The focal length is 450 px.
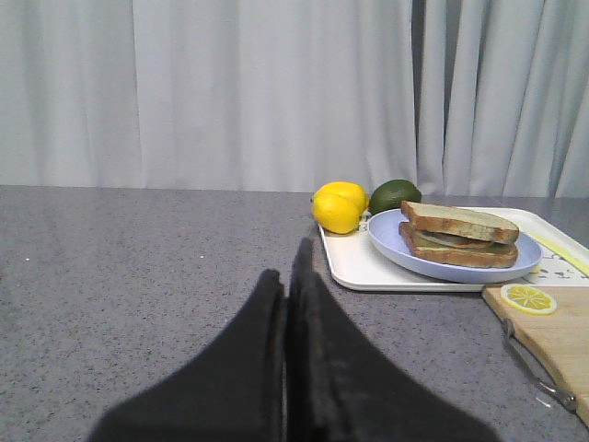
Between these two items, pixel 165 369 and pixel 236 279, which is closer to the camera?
pixel 165 369

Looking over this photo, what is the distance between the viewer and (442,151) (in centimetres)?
87.0

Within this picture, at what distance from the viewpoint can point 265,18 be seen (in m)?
0.77

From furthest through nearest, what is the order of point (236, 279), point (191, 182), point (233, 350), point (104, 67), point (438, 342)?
point (191, 182) → point (104, 67) → point (236, 279) → point (438, 342) → point (233, 350)

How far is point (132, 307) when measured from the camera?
19.29 inches

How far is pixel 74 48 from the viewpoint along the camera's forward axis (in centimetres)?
75.8

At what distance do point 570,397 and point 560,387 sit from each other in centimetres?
1.7

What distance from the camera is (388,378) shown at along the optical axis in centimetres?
7.2

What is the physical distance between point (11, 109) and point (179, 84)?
0.959 ft

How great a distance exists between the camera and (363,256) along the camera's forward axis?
62.8 centimetres

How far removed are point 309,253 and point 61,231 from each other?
2.070 feet

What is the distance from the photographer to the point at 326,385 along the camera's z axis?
7.1 cm

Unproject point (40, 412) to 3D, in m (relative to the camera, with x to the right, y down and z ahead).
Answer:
(-0.197, 0.164, 0.352)

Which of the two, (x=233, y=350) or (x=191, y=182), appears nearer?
(x=233, y=350)

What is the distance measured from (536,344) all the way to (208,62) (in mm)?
639

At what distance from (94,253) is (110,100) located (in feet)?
1.03

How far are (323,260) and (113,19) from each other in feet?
1.72

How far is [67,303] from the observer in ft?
1.61

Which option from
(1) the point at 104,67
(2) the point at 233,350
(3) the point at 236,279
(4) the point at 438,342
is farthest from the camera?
(1) the point at 104,67

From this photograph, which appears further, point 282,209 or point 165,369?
point 282,209

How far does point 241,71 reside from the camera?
0.80 meters

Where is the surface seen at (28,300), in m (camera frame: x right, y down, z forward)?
(-0.289, 0.109, 0.494)

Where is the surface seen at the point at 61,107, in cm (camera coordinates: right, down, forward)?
(-40.8, -16.2, 79.3)
